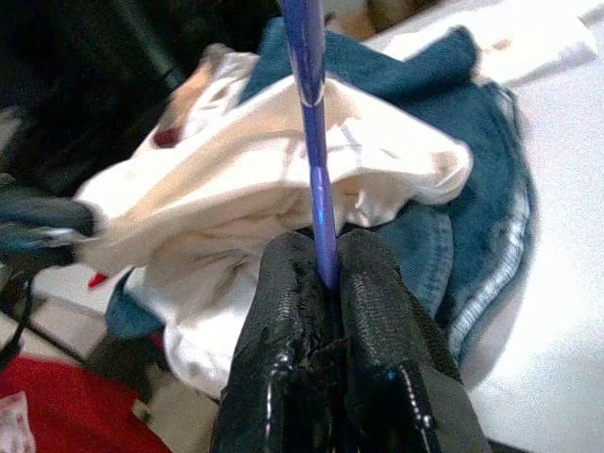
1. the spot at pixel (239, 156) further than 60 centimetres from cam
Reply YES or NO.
NO
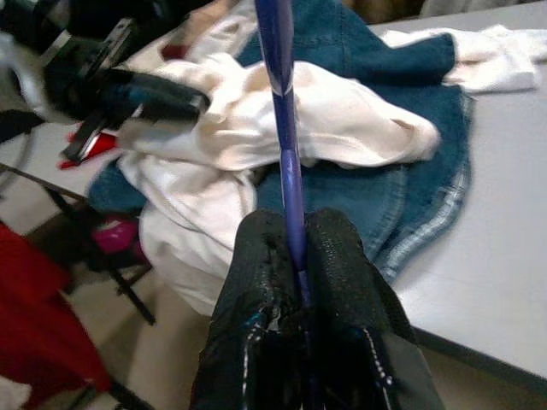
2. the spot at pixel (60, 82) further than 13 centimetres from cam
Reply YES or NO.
YES
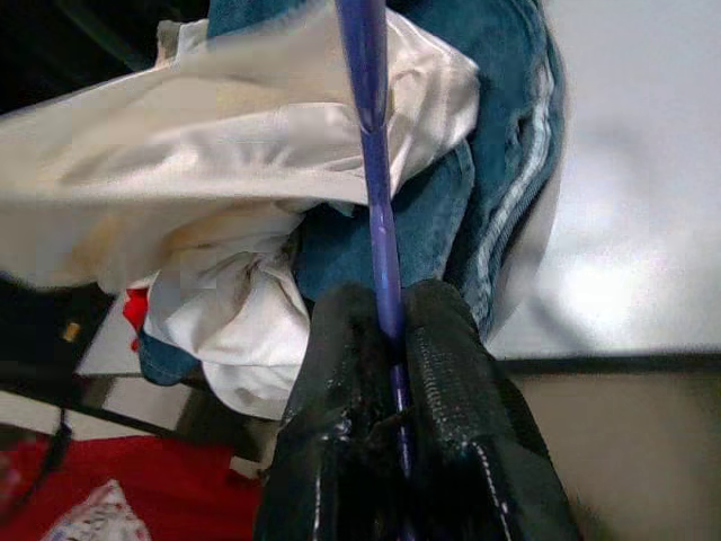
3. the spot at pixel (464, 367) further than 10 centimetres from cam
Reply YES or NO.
NO
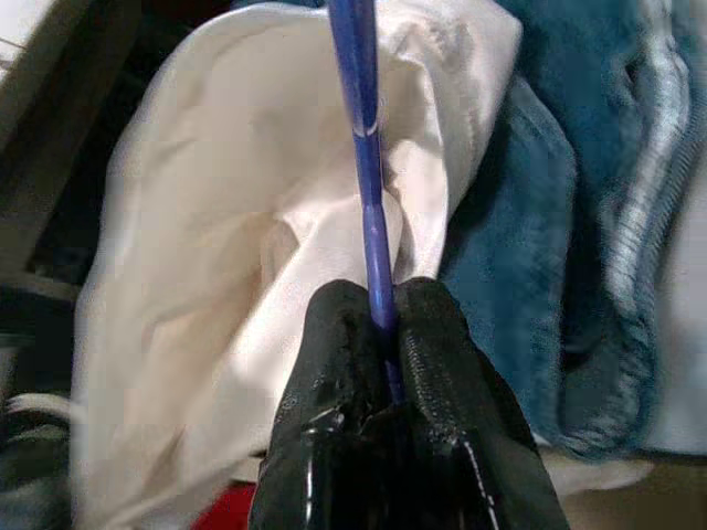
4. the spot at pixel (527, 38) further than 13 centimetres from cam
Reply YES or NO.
YES
